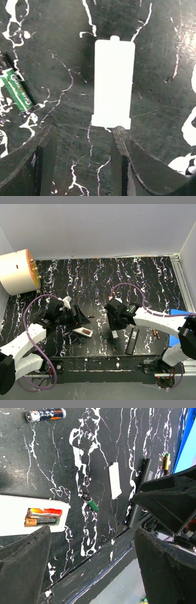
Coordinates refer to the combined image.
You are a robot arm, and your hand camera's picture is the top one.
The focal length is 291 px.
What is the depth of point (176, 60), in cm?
17.6
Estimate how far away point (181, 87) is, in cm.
18.4
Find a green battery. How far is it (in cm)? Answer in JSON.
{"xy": [15, 90], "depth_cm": 19.5}
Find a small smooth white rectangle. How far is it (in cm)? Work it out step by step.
Position in the image: (113, 83)
Opposite edges: (94, 81), (132, 83)
Size in the image = √((132 − 94)² + (83 − 81)²) = 38 px
Real size ≈ 2.5 cm
Depth = focal length × real size ÷ size in the image = 291 × 2.5 ÷ 38 = 19.1 cm
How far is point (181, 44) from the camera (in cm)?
17.1
